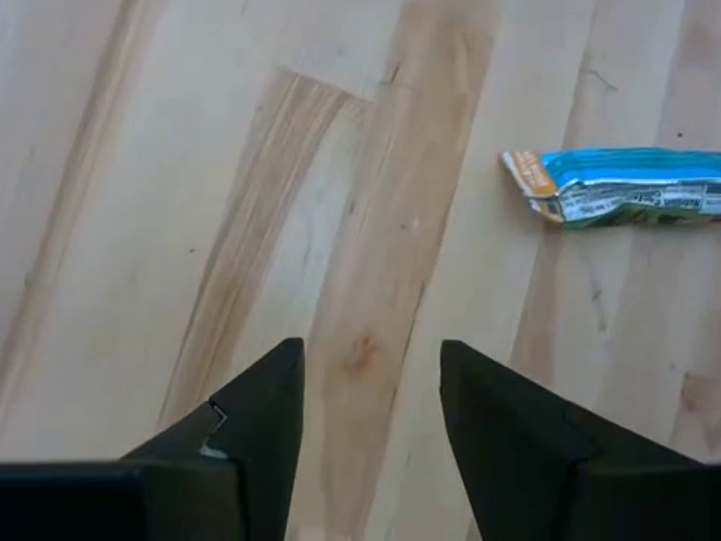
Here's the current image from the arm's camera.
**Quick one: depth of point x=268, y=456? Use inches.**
It's 2.7in away.

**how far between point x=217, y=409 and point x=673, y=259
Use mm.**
Best guess: 237mm.

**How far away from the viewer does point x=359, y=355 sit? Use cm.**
About 19.0cm from the camera.

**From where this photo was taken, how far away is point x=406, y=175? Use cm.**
19.9cm or so.

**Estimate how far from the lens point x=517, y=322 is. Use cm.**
It's about 21.1cm away.

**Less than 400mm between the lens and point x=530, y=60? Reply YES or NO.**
YES

